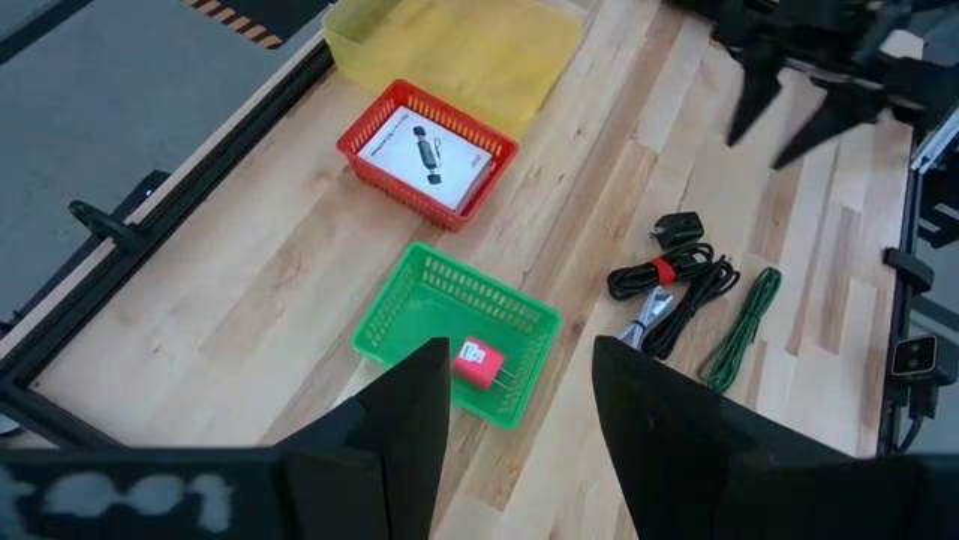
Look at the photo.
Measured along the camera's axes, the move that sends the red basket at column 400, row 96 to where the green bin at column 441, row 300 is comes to 4.8 cm to the right, 21.9 cm down and 4.3 cm back.
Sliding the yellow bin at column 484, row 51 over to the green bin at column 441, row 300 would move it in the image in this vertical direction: down.
